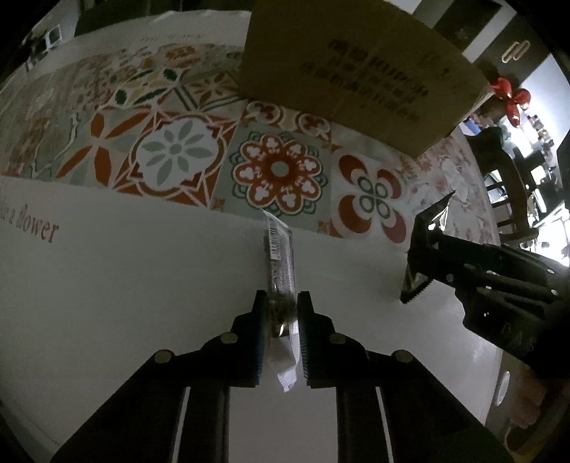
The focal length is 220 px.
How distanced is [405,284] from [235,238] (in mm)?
135

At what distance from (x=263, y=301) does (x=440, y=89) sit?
9.06 inches

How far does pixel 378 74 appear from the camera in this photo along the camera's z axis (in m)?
0.14

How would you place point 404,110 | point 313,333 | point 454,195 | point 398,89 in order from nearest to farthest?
point 313,333 → point 398,89 → point 404,110 → point 454,195

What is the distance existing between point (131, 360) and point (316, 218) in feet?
0.55

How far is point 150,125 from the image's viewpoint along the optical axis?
0.15 meters

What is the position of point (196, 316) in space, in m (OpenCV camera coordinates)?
(-0.053, 0.046, 0.123)

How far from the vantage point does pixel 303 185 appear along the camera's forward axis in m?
0.17

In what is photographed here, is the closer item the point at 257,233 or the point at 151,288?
the point at 151,288

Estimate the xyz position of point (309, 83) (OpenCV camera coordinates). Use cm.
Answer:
(2.5, -14.6, 16.3)

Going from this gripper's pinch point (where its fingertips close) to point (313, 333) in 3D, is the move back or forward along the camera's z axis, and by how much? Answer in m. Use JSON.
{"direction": "back", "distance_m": 0.045}

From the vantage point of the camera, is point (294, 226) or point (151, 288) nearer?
point (151, 288)

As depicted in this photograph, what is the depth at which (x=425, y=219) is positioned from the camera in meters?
0.12

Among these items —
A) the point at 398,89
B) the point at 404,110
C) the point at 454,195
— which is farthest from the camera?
the point at 454,195

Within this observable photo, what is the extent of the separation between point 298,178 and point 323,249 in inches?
2.39

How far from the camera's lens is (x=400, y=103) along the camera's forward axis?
15.7cm

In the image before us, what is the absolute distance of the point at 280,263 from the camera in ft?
0.43

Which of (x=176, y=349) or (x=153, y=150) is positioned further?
(x=153, y=150)

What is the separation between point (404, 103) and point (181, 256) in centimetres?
23.4

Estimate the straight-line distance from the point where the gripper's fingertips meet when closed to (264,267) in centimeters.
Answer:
2.5

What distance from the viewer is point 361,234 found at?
6.72 inches

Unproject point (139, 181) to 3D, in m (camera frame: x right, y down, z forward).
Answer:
(-0.111, -0.047, 0.139)

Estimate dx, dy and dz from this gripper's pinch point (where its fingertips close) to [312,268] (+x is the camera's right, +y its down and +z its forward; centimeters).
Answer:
(2.1, -1.7, 2.1)

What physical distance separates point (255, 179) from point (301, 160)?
0.151 feet

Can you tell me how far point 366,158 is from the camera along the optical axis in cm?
20.1

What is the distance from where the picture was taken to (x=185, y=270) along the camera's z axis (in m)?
0.13

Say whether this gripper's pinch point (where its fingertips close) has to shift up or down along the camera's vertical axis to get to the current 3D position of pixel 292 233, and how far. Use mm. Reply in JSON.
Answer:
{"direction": "up", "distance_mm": 41}
